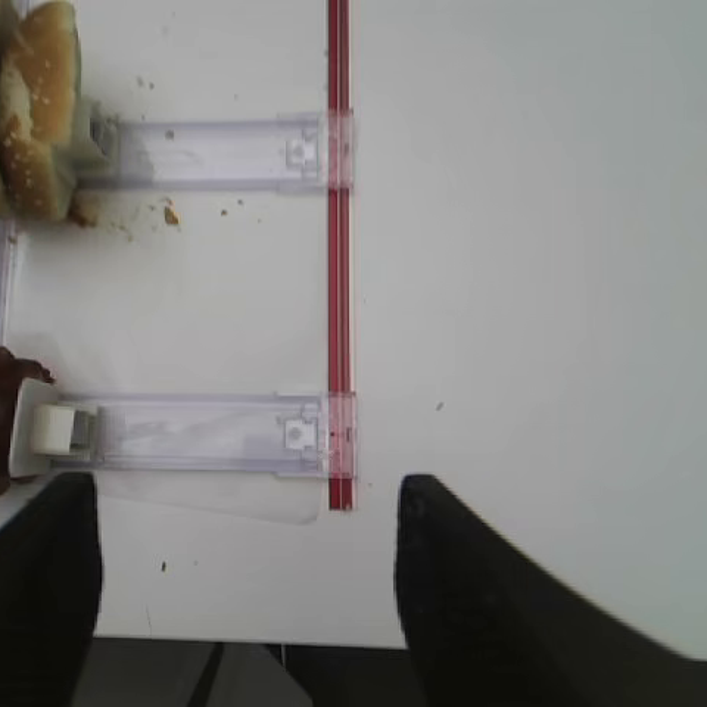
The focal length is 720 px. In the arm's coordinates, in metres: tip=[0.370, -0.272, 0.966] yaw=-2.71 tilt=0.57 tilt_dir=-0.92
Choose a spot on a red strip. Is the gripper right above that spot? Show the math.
Red strip: pixel (339, 58)
Going straight down, the gripper lands at: (308, 485)
Offset right in the picture ≈ 0.016 m
Offset up in the picture ≈ 0.207 m
Picture right, in the arm's axes = (cos(yaw), sin(yaw)) = (cos(-2.71), sin(-2.71)) = (-0.908, -0.418)
Picture up, in the arm's axes = (-sin(yaw), cos(yaw)) = (0.418, -0.908)
Move = offset right × picture right + offset up × picture up = 0.016 × (-0.908, -0.418) + 0.207 × (0.418, -0.908) = (0.072, -0.195) m
Target = tip + move = (0.370, -0.272) + (0.072, -0.195) = (0.442, -0.467) m
Length of the move = √(0.072² + (-0.195)²) = 0.208 m
Lined up (within 0.02 m)? 0.208 ≥ 0.02, so no
